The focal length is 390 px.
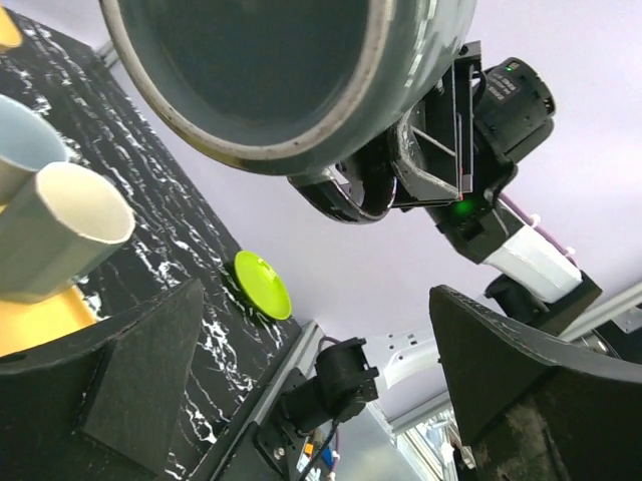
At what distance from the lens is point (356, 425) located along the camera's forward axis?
0.730m

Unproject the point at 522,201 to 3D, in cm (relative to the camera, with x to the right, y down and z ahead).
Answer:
(38.4, -8.1, 74.7)

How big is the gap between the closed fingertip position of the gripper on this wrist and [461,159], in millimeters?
137

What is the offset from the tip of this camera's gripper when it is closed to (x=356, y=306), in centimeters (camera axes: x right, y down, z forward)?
(7.5, 11.4, 69.5)

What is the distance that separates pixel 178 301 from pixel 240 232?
0.716 metres

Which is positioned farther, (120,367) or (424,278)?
(424,278)

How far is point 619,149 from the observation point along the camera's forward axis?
0.706 m

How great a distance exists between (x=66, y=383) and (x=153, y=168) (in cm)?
69.4

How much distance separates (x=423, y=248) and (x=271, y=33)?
74.0cm

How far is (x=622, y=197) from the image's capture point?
72.1 cm

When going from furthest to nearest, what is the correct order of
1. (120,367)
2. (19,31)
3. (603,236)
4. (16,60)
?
(603,236), (19,31), (16,60), (120,367)

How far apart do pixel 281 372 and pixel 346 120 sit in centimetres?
58.7

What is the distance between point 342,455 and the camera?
62.5 centimetres

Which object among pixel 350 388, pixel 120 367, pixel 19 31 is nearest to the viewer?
pixel 120 367

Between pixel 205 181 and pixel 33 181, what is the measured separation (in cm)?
54.8

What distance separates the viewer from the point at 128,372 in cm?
8.8

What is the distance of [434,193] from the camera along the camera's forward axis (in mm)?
193

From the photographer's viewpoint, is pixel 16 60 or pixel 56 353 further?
pixel 16 60

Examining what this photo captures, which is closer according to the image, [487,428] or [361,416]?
[487,428]

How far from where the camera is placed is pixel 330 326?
0.863 metres

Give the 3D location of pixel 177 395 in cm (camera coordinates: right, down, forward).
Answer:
(-4.5, 4.6, 11.9)

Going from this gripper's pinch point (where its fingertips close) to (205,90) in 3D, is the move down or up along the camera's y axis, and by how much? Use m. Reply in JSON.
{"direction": "up", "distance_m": 0.060}

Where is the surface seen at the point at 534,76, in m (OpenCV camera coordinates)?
(0.148, -0.117, 0.271)

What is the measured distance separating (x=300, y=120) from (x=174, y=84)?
1.39 inches

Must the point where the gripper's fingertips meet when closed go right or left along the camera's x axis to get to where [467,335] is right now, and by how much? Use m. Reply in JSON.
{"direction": "right", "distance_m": 0.043}

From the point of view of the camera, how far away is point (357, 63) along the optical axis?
0.266 ft

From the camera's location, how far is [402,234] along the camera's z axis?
800 mm
